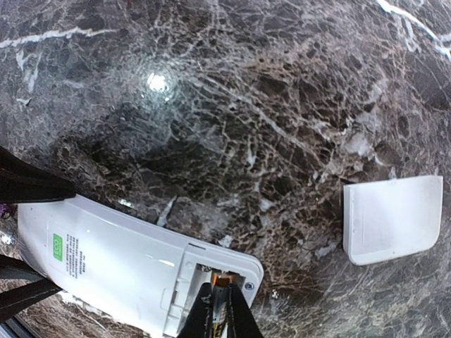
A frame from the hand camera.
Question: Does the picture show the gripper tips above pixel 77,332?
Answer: Yes.

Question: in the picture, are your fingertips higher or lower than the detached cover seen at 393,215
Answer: In the picture, the fingertips appear lower than the detached cover seen at 393,215.

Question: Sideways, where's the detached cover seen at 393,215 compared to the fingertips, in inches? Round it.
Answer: Taken left-right from the claw, the detached cover seen at 393,215 is located 3 in to the right.

